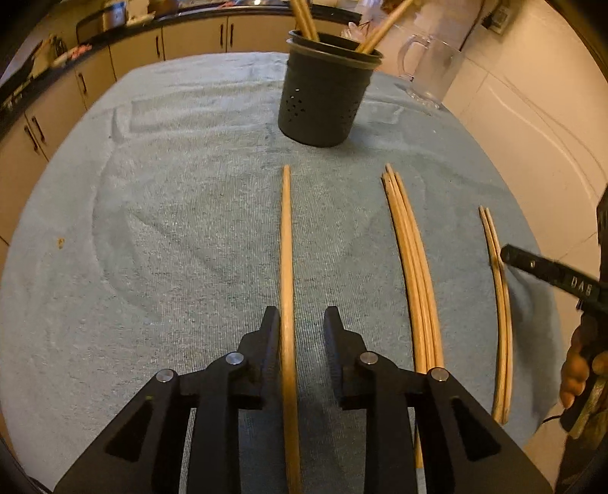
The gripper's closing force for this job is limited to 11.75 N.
In terms of distance to the camera, which is greater: the spot at (x=379, y=95) or the dark perforated holder at (x=323, y=102)? Answer: spot at (x=379, y=95)
Let me know the depth of the spot at (x=193, y=319). (in mm) Just the number. Answer: 119
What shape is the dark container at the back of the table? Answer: It is roughly cylindrical, narrowing slightly towards its base.
What's the depth to the single chopstick at (x=286, y=243)? (in mm) Just the number. Answer: 148
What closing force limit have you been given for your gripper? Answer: My gripper's closing force is limited to 11.75 N.
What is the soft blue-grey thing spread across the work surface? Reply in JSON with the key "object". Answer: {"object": "tablecloth"}
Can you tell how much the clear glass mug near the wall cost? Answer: No, I can't tell the mug's price from this photo.
